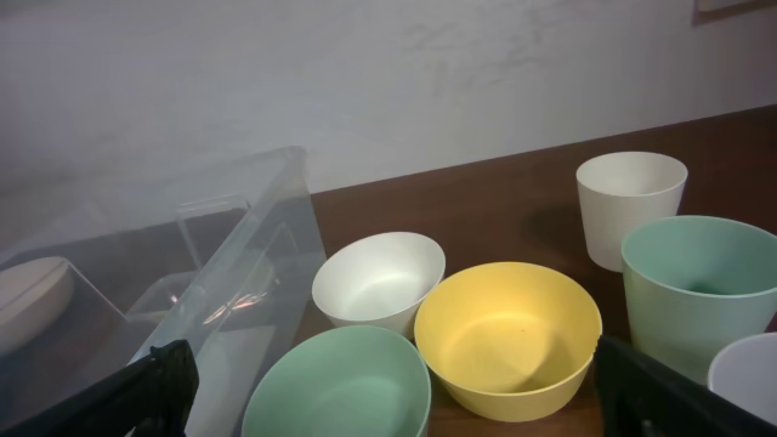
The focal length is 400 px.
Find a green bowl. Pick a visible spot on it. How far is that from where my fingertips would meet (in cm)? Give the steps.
Where the fingertips would meet: pixel (384, 361), depth ≈ 9.5 cm
Green bowl: pixel (346, 389), depth ≈ 29.7 cm
Forward = object depth − fingertip depth = 29.7 − 9.5 = 20.2 cm
Right of the fingertips ≈ -2.9 cm
Down from the fingertips ≈ 9.5 cm
Total distance = √(forward² + right² + down²) = √(20.2² + (-2.9)² + 9.5²) = 22.5 cm
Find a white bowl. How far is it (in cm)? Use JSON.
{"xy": [376, 279], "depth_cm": 40.3}
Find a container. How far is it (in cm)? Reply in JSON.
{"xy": [699, 260], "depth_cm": 25.6}
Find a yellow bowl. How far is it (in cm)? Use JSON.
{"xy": [508, 322], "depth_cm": 31.7}
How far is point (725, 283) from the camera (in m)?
0.25
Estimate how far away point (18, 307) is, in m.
0.37
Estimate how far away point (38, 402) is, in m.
0.37
